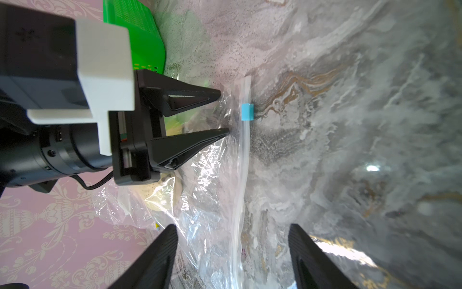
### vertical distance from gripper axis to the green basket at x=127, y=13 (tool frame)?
153 mm up

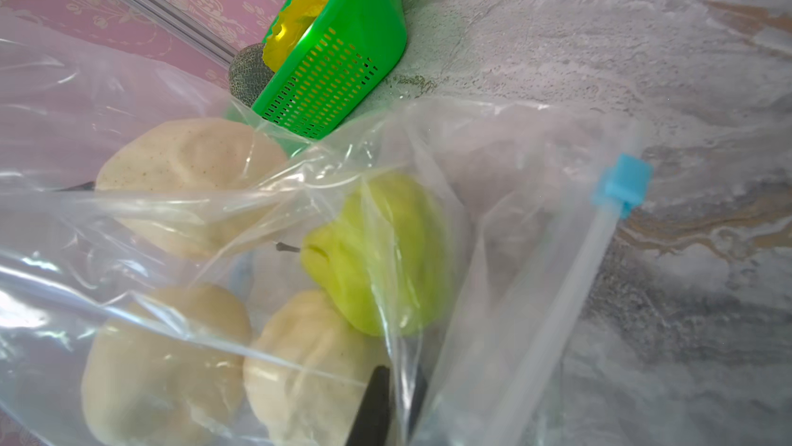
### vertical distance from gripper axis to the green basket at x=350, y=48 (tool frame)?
75 mm up

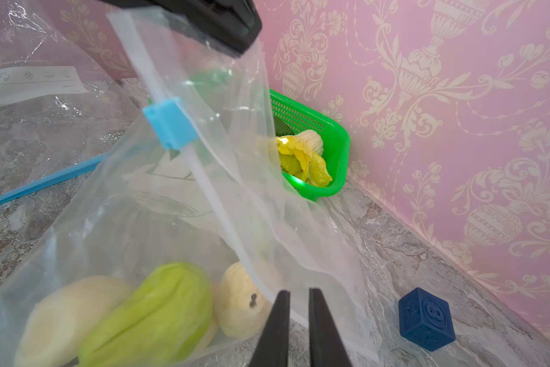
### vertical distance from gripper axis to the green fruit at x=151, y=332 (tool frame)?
89 mm down

